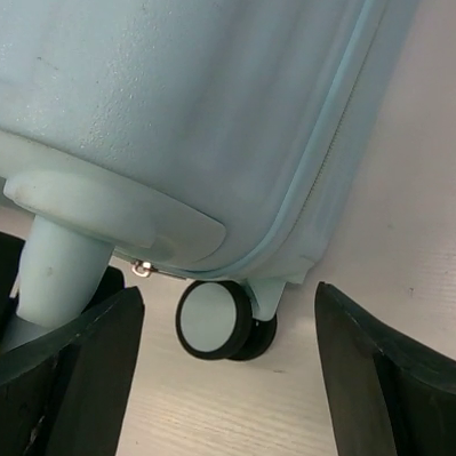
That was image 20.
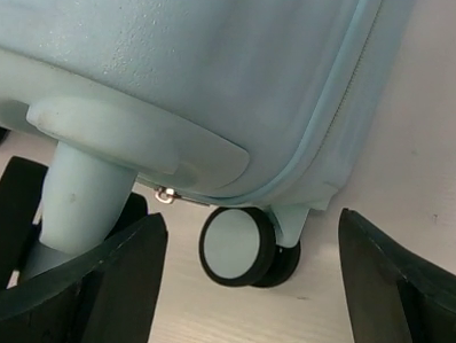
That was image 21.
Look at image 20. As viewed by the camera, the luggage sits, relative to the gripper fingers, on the left.
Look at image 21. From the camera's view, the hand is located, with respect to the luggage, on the right.
